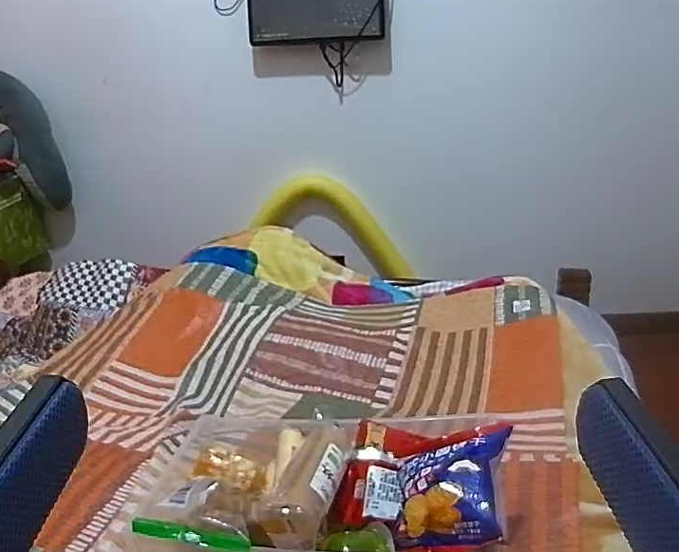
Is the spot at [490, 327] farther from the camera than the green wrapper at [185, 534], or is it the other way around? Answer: spot at [490, 327]
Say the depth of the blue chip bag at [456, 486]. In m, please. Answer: 0.332
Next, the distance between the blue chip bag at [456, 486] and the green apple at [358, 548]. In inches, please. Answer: 2.9
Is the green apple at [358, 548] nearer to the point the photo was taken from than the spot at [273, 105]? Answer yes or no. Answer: yes
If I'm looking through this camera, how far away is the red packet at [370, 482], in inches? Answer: 15.4
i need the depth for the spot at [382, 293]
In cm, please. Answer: 103.7
